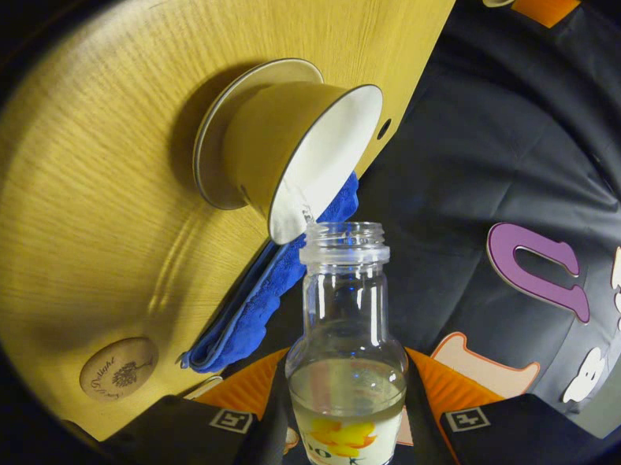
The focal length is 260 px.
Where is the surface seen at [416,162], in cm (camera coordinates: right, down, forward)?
(24.1, -18.9, 52.7)

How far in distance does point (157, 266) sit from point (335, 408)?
16.1 centimetres

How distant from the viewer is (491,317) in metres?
0.417

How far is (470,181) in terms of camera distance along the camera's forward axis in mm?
481

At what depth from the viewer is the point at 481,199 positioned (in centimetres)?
47.5

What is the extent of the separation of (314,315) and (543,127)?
706 millimetres

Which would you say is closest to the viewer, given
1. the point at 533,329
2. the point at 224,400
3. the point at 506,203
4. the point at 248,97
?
the point at 224,400

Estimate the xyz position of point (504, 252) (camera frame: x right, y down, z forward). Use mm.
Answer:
(413, 46, 420)

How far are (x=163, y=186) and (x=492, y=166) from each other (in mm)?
618

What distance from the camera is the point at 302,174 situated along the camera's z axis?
162 millimetres

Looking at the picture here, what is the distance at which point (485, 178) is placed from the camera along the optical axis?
0.467 meters

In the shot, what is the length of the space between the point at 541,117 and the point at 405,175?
0.430m

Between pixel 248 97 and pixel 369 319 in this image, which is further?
pixel 248 97

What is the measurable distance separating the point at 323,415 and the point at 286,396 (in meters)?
0.020

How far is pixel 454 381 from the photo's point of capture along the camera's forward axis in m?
0.079

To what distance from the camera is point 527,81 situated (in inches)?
14.11

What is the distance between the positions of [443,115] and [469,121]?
0.067m

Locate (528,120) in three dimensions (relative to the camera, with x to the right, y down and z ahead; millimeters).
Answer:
(514, -328, 382)

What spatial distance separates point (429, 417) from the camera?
0.059 m

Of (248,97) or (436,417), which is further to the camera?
(248,97)

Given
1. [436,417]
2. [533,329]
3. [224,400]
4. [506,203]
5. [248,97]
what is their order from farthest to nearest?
[506,203] → [533,329] → [248,97] → [224,400] → [436,417]

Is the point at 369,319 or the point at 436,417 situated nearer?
the point at 436,417

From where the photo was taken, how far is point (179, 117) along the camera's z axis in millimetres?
111
